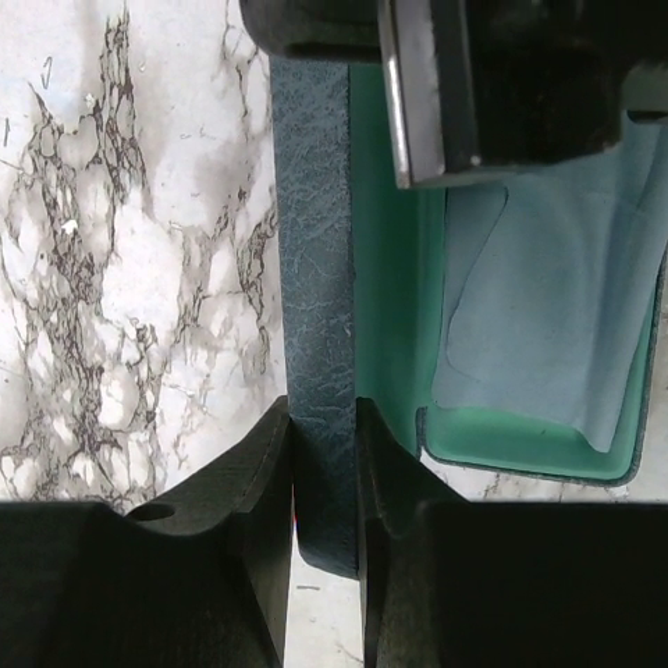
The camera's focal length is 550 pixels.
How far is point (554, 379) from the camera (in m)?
0.175
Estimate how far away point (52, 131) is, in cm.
22.7
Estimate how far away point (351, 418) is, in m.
0.115
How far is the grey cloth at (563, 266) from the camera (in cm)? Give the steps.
Actual size ~ 6.2 cm
Endpoints: (445, 233), (651, 291)
Apparent size = sqrt((651 - 445)**2 + (291 - 233)**2) = 214 px
Distance from the camera = focal length * actual size / apparent size = 550 * 6.2 / 214 = 15.9 cm
